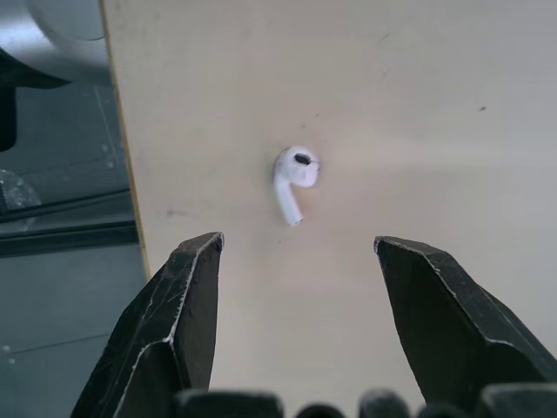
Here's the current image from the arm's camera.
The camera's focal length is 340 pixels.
the spot at pixel x=394, y=45 depth from viewpoint (mm) = 120
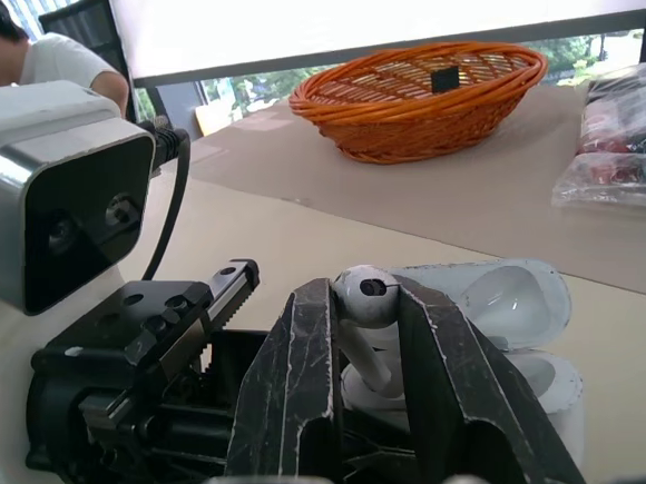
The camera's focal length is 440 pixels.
the spot at pixel x=565, y=139 depth from viewpoint (mm) = 415
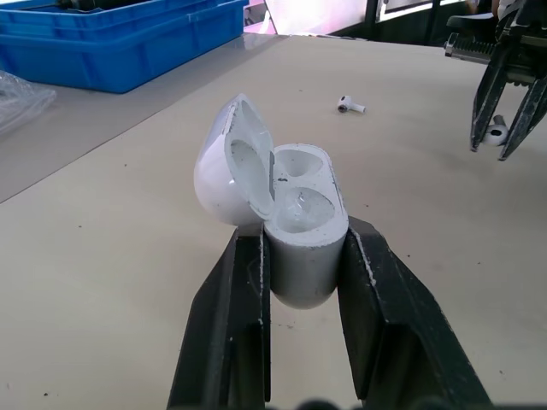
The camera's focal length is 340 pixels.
the spot at pixel x=320, y=180 depth from viewpoint (mm) = 97
